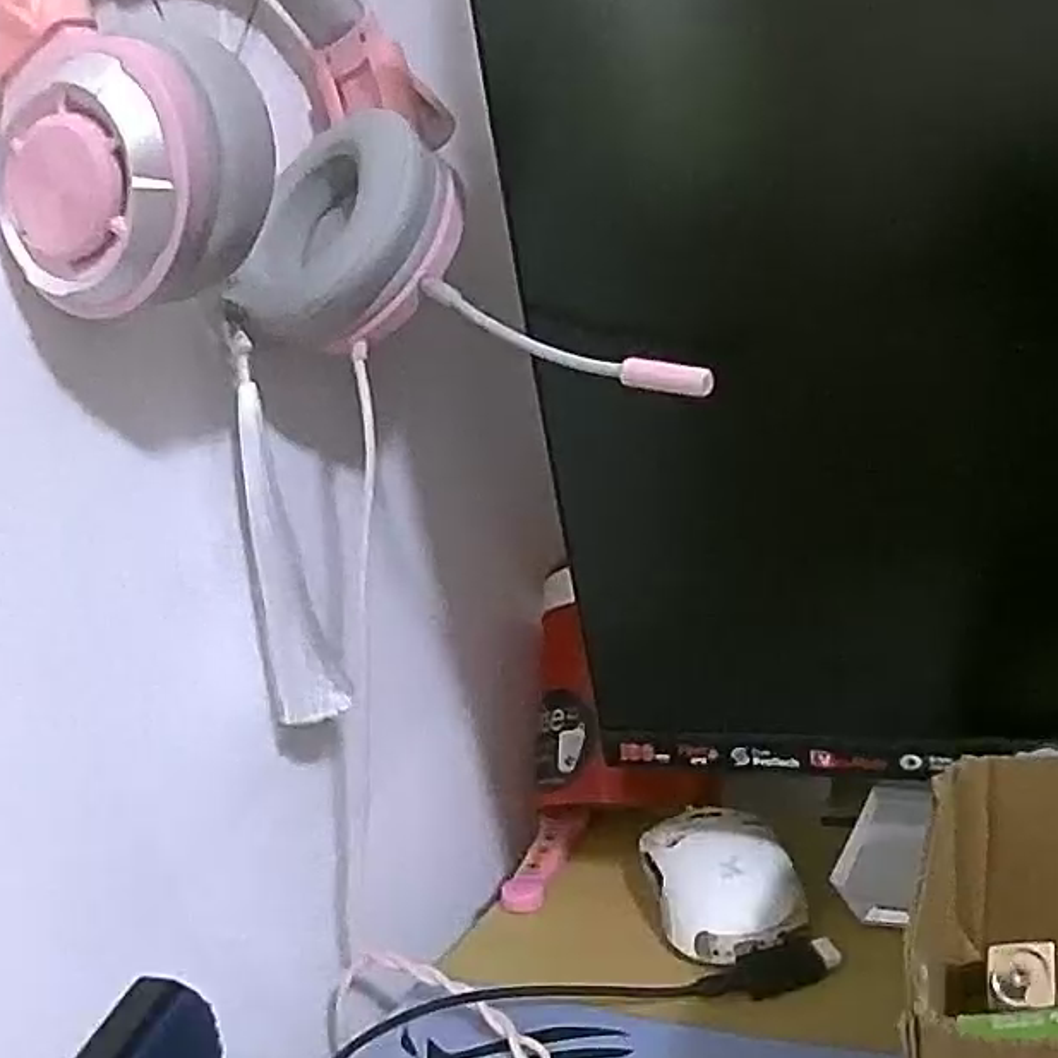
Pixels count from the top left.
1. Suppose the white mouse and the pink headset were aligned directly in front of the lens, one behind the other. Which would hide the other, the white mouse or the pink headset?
The pink headset.
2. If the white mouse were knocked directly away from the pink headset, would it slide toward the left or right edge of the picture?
Right.
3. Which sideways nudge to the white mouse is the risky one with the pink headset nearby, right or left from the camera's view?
Left.
